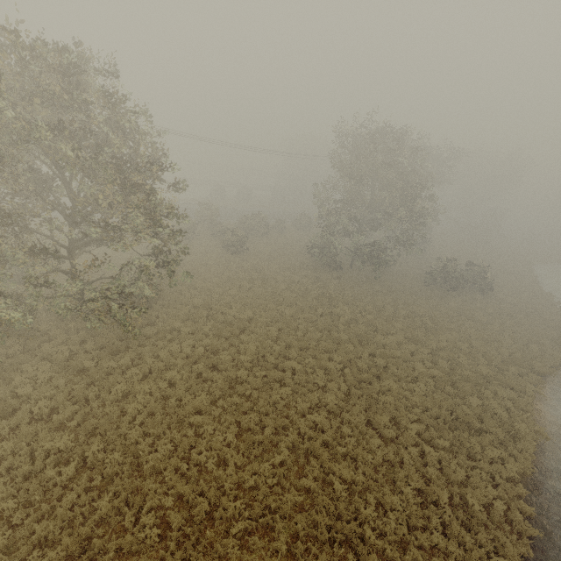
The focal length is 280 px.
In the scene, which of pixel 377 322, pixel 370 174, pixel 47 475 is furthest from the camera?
pixel 370 174

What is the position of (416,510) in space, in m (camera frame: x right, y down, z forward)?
(5.02, 8.47, 10.32)

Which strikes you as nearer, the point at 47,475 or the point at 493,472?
the point at 47,475

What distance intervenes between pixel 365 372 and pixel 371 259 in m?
13.7

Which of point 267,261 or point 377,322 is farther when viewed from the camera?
point 267,261

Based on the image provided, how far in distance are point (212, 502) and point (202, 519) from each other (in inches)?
20.4

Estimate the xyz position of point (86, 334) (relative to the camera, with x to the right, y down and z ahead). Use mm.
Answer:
(-10972, 3046, 15852)

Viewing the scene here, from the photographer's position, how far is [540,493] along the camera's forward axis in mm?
11664

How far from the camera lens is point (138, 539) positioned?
8.02 m

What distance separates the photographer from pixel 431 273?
29.6 meters

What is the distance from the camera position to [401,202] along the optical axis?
26062 mm

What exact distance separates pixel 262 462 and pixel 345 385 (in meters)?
5.92

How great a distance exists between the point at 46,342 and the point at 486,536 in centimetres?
2113

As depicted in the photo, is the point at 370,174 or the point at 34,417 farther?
the point at 370,174

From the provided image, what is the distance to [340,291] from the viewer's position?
1021 inches

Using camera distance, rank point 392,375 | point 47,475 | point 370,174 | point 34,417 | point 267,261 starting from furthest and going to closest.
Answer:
point 267,261 > point 370,174 > point 392,375 > point 34,417 > point 47,475

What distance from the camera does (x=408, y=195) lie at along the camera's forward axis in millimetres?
25562

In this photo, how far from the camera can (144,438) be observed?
11250mm

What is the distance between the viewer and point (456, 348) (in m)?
20.0

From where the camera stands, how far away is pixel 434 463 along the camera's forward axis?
11.8 metres

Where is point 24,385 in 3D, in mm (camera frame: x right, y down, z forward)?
(-11195, 4589, 12289)
